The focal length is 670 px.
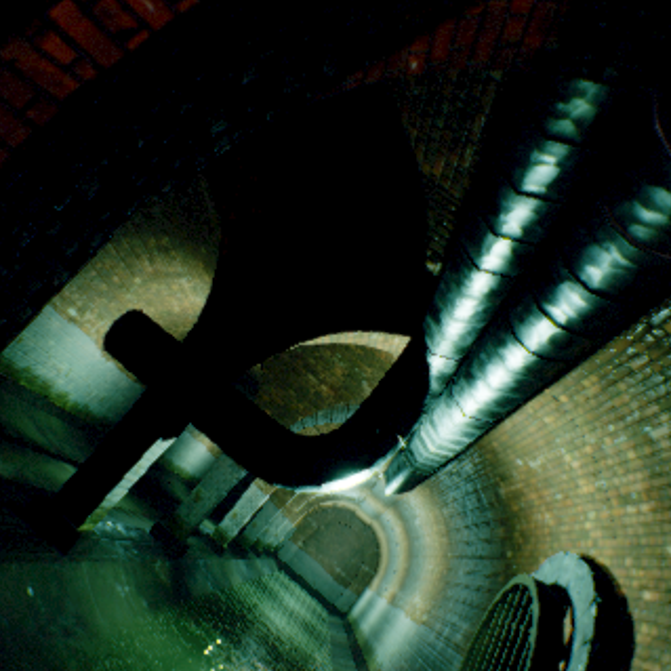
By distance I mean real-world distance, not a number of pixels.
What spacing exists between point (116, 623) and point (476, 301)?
15.8 ft

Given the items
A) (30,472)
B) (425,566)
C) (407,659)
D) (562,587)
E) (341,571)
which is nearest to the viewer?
(562,587)

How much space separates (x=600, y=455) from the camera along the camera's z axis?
674 centimetres

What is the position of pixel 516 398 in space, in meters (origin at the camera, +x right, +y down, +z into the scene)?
(1.40, 0.51, 5.35)

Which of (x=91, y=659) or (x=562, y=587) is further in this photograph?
(x=562, y=587)

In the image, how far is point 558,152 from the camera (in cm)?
340

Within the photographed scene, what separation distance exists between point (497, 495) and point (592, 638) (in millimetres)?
4749

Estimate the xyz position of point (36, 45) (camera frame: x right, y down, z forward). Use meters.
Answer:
(-0.87, -0.84, 1.95)

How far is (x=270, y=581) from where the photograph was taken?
24.2 metres

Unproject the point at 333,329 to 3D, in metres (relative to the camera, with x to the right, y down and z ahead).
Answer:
(-0.04, -0.05, 7.59)

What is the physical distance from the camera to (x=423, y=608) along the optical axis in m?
15.5

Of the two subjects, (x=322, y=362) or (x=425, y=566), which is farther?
(x=425, y=566)

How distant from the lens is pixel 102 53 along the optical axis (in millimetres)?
1908

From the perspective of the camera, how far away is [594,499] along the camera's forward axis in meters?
7.09

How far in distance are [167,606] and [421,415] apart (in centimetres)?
453

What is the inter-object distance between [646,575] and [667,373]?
1.95 metres

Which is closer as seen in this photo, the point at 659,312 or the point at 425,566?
the point at 659,312

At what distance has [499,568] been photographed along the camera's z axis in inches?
421

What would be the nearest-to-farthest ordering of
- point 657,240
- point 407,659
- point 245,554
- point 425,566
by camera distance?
point 657,240 → point 407,659 → point 425,566 → point 245,554

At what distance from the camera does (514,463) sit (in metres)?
9.29

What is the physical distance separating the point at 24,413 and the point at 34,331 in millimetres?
1878

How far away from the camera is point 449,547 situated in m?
15.1

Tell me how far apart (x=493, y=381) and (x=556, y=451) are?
9.97 feet
